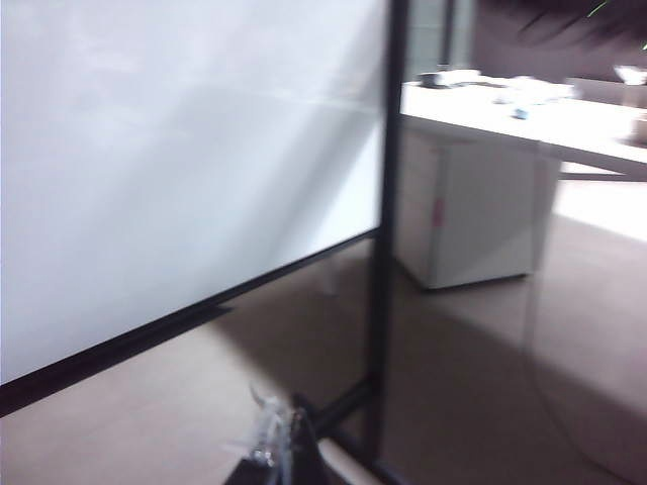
Looking at the image, is the whiteboard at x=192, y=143 situated on the gripper's left or right?

Left.

How far ahead of the fingertips is the whiteboard, measured along the gripper's pointing direction (cm)?

Approx. 39.9cm.

